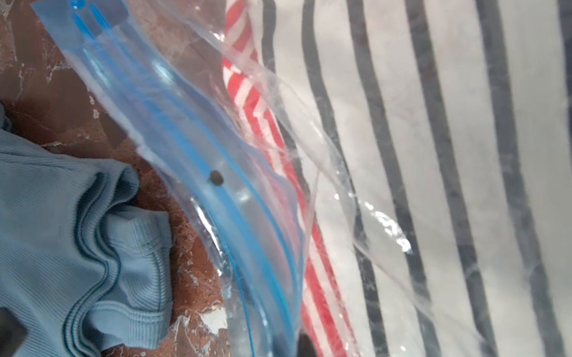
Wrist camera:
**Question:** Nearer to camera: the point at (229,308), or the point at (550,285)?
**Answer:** Of the point at (550,285) and the point at (229,308), the one nearer the lens is the point at (550,285).

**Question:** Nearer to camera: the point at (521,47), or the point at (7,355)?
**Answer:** Of the point at (7,355) and the point at (521,47), the one nearer the lens is the point at (521,47).

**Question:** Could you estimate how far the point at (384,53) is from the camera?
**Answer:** In camera coordinates, the point at (384,53) has a depth of 12.6 cm.

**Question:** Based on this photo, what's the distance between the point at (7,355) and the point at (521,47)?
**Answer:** In the real scene, the point at (7,355) and the point at (521,47) are separated by 22.1 cm, point to point.

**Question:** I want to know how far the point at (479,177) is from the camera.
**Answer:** Measured from the camera, the point at (479,177) is 12.2 cm away.

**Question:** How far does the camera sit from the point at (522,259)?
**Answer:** The point at (522,259) has a depth from the camera of 12.1 cm.

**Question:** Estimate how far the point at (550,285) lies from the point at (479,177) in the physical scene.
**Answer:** distance from the point at (479,177) to the point at (550,285) is roughly 4.2 cm

